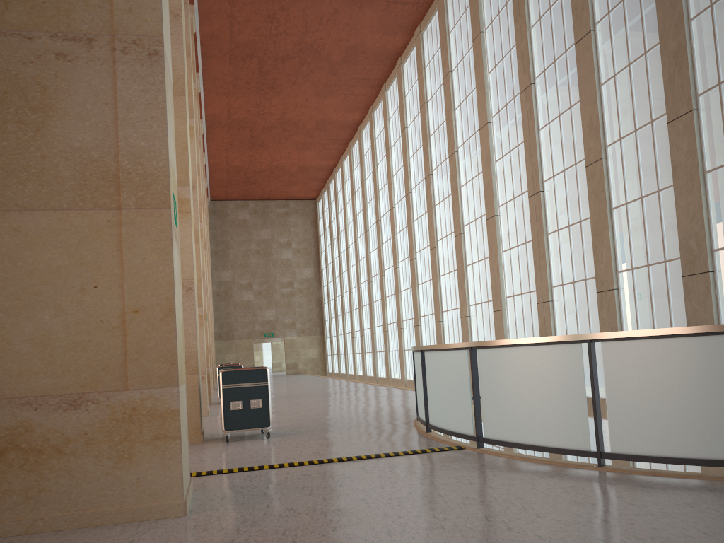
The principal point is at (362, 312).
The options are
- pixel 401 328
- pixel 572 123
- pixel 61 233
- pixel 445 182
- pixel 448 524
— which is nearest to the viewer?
pixel 448 524

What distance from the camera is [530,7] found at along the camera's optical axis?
2013cm

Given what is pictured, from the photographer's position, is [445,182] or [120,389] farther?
[445,182]

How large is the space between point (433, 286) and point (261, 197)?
114 feet

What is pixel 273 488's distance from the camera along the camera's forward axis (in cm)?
821

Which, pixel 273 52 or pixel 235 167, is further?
pixel 235 167

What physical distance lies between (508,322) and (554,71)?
852 cm

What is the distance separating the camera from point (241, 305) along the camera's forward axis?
60571 mm

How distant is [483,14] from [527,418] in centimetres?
1921

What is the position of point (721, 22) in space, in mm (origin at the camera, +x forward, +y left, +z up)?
(12737, -7319, 5894)

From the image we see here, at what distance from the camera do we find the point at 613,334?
316 inches

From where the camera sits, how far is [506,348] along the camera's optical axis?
31.3 feet

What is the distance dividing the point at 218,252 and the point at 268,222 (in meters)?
5.76

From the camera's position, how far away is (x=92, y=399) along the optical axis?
695 centimetres

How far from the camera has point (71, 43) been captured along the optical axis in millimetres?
7217

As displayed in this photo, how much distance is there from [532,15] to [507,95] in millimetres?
2754

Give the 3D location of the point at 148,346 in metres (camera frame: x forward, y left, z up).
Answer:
(7.12, 2.43, -0.38)

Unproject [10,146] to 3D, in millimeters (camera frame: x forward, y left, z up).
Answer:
(6986, 3927, 1859)

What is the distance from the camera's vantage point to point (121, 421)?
22.9 ft

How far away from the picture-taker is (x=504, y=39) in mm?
22006

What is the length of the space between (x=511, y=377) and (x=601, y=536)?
13.8 feet

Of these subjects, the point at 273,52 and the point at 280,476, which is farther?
the point at 273,52

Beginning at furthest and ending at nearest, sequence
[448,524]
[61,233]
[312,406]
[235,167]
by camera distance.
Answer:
[235,167] → [312,406] → [61,233] → [448,524]
